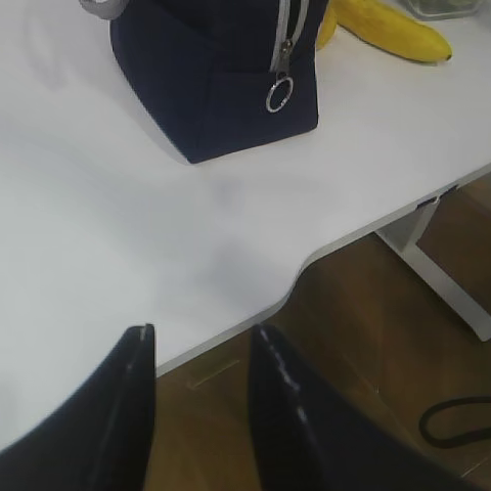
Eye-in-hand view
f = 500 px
My fingers vs the bag @ column 221, row 71: how far apart, left to right in millimeters? Leave out the unit. Use signs: + is left.
-17
i need the depth for the bag @ column 221, row 71
Give it in millimeters. Leave out the unit.
389
For the bag @ column 221, row 71, give the up-or-down offset from the gripper's boresight in the wrist image. Give it in millimeters. Leave out the unit. Positive means up.
47
